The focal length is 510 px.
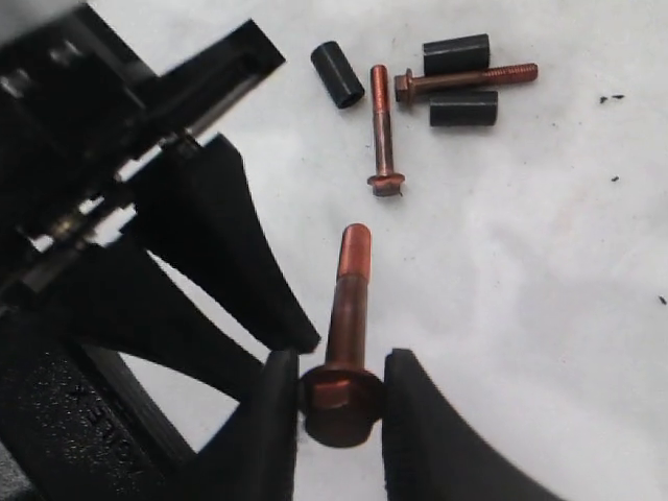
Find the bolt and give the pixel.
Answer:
[347, 314]

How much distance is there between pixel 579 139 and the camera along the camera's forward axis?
0.255m

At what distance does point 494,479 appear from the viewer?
69 millimetres

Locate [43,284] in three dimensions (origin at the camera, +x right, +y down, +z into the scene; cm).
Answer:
(-6.0, 1.1, 10.3)

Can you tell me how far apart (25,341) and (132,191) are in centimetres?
23.0

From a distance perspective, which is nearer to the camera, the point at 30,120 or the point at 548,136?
the point at 30,120

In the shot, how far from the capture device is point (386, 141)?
0.266 m

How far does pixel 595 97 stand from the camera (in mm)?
254

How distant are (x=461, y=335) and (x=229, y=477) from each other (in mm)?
212

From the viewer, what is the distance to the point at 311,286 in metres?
0.280

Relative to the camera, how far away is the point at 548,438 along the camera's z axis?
256 millimetres

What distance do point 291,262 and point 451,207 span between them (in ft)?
0.300

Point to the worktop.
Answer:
[543, 262]

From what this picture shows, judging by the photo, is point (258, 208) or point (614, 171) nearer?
point (614, 171)

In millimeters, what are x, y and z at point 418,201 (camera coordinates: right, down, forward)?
(41, -14, 271)

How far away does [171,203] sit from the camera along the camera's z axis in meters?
0.123

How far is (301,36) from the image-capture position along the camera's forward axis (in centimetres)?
28.5

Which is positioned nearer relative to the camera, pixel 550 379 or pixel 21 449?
pixel 550 379

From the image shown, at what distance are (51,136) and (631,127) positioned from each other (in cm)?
25.1
